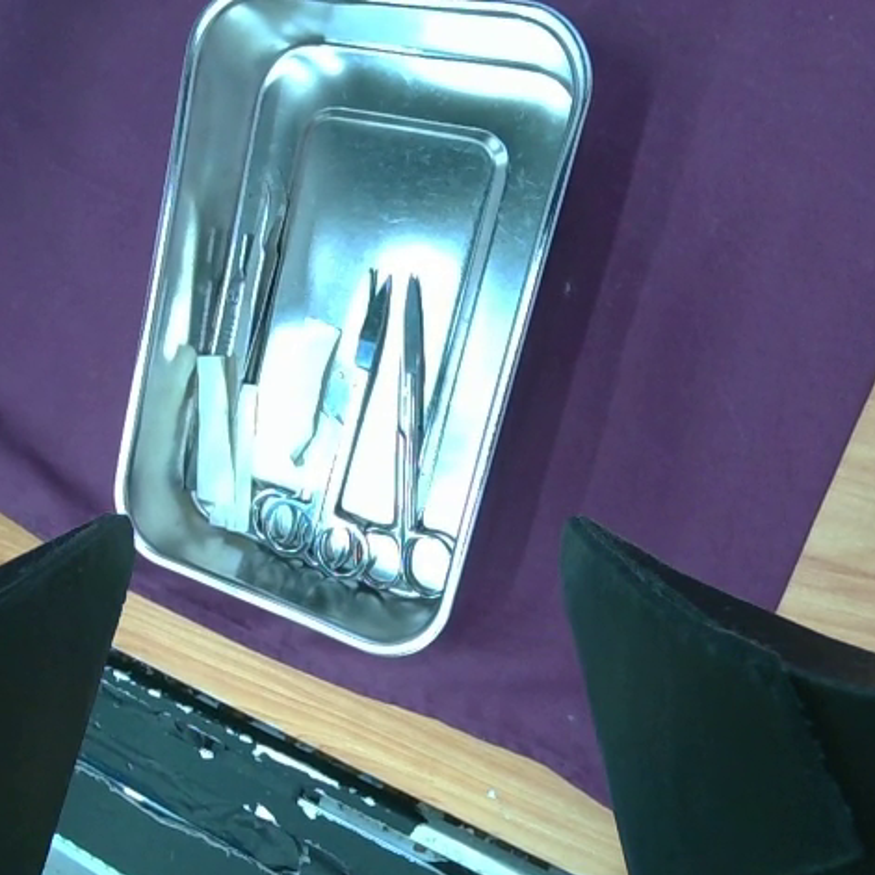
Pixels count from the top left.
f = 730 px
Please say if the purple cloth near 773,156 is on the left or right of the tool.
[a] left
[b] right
b
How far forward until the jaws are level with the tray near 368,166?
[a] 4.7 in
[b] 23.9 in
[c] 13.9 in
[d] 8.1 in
d
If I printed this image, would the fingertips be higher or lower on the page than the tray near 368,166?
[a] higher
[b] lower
b
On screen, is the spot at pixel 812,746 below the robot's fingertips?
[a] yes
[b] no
a
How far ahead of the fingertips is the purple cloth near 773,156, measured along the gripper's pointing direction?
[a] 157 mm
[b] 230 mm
a
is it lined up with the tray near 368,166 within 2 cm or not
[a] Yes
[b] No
b
